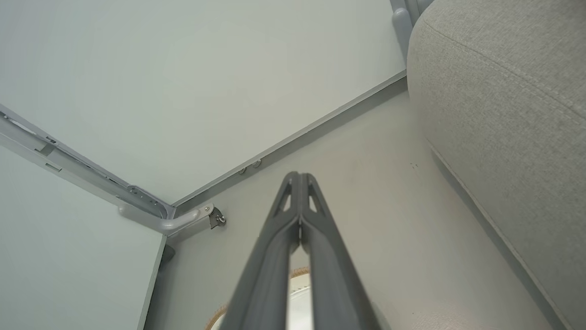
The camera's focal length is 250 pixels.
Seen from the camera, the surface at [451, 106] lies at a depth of 29.9 cm.
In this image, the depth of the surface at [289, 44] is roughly 63.0 cm.
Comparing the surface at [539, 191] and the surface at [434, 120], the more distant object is the surface at [434, 120].
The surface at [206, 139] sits 79.5 cm from the camera.
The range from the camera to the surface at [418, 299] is 42.6 cm.
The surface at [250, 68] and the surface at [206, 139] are 27.2 cm apart.
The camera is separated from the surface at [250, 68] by 66.0 cm.
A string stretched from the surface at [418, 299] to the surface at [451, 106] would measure 33.9 cm.
